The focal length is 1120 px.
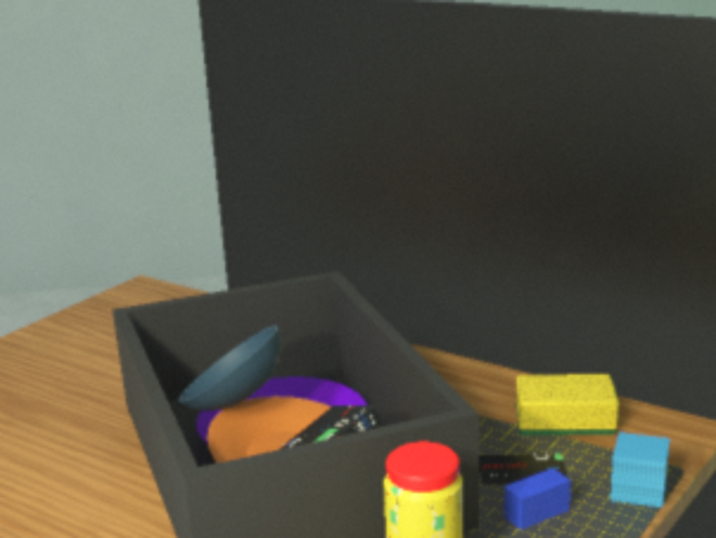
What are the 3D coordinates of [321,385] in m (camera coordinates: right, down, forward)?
(-0.041, 0.130, 1.244)

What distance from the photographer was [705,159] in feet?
4.257

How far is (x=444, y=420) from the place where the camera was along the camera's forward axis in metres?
0.960

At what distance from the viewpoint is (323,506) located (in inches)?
37.18

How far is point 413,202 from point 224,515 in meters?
0.740

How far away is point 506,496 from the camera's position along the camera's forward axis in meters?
1.016

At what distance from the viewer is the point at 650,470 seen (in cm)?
101.8

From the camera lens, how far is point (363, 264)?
1655 millimetres

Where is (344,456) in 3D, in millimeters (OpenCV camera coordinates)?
(-11, 158, 935)

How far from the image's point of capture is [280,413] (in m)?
1.119

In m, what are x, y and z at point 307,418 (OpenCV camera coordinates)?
(-0.052, 0.151, 1.124)

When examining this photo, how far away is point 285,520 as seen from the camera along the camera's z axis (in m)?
0.936

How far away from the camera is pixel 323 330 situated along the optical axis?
1307 mm
